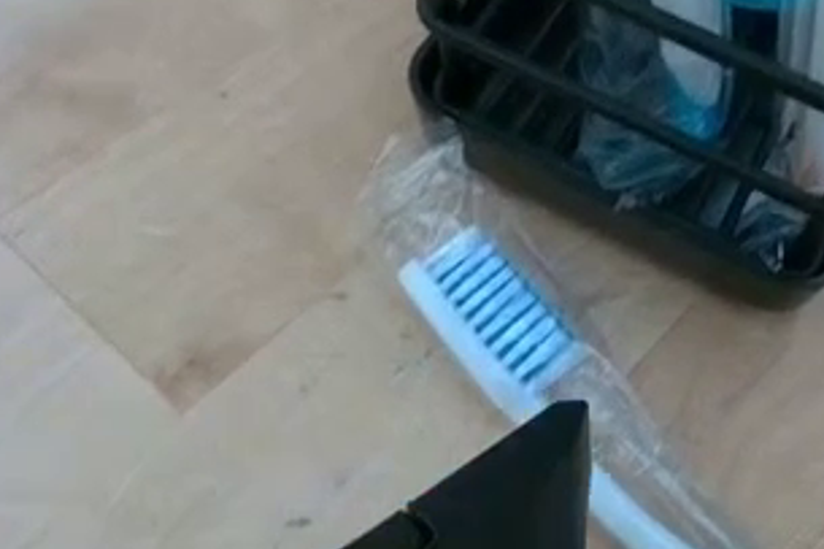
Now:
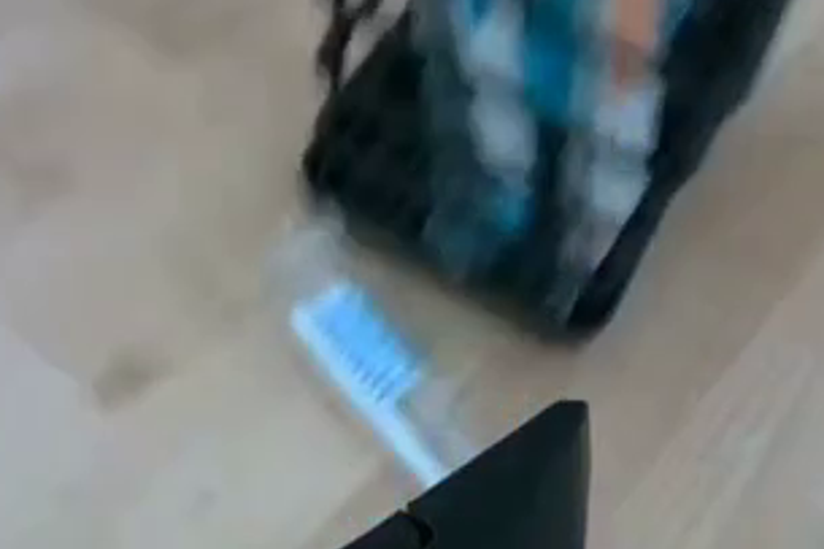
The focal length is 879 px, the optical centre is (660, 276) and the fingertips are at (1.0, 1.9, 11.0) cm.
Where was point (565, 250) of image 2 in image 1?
[781, 163]
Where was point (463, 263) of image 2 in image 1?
[630, 189]
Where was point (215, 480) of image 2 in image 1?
[316, 486]
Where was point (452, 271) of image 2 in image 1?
[615, 199]
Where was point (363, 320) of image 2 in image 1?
[496, 278]
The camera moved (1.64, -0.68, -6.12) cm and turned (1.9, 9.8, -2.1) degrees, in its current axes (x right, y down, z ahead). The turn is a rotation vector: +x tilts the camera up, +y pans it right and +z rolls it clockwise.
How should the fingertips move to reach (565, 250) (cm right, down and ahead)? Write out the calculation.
Match in image 1: (781, 163)
Lens distortion: small
Corrected for the turn = (781, 163) rotated by (-1.9, -9.8, 2.1) degrees = (633, 195)
Shift in x = 633 - 565 = 68 px
Pixels from centre = 633 - 660 = -27 px
Depth = (focal length * move right - pixels from centre * move ahead) / shift = (879 * 1.64 - (-27) * (-6.12)) / 68 = (1441.56 - 165.24) / 68 = 1276.32 / 68 = 18.8 cm
Right of the camera = (x - centre x) * depth / focal length = (565 - 660) * 18.8 / 879 = -2.0 cm
Down from the camera = (y - centre y) * depth / focal length = (250 - 276) * 18.8 / 879 = -0.6 cm
From the fingertips = (right, down, depth) - fingertips = (-2.0, -0.6, 18.8) - (1.0, 1.9, 11.0) = (-3.0, -2.5, 7.8) cm
Between the fingers? no
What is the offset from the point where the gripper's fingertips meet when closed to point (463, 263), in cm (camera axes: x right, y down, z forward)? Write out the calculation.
Match in image 1: (630, 189)
Lens distortion: small
Corrected for the turn = (630, 189) rotated by (-1.9, -9.8, 2.1) degrees = (480, 213)
Shift in y = 213 - 263 = -50 px
Pixels from centre = 213 - 276 = -63 px
Depth = (focal length * move down - pixels from centre * move ahead) / shift = (879 * (-0.68) - (-63) * (-6.12)) / (-50) = (-597.72 - 385.56) / (-50) = -983.28 / (-50) = 19.7 cm
Right of the camera = (x - centre x) * depth / focal length = (463 - 660) * 19.7 / 879 = -4.4 cm
Down from the camera = (y - centre y) * depth / focal length = (263 - 276) * 19.7 / 879 = -0.3 cm
From the fingertips = (right, down, depth) - fingertips = (-4.4, -0.3, 19.7) - (1.0, 1.9, 11.0) = (-5.4, -2.2, 8.7) cm
Between the fingers? no
